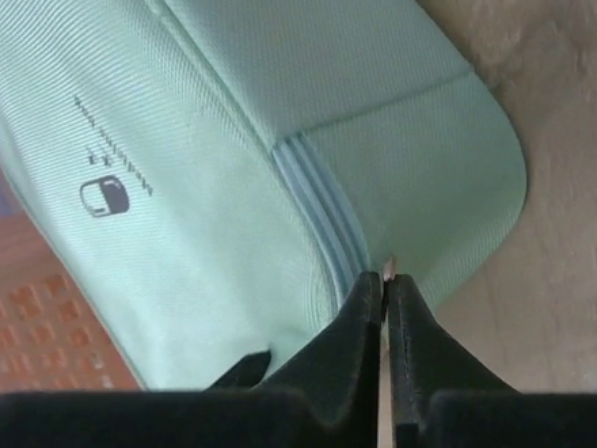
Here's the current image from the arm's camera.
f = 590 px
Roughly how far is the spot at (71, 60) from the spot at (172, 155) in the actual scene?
Estimated: 6.5 centimeters.
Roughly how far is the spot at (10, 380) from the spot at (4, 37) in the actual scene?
Estimated: 24.5 centimeters.
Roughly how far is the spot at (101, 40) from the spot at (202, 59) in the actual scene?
Estimated: 6.1 centimeters.
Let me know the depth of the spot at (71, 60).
It's about 23.5 centimeters away.
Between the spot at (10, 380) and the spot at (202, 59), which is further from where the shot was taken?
My answer is the spot at (10, 380).
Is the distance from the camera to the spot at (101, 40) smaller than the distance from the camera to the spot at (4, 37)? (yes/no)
Yes.
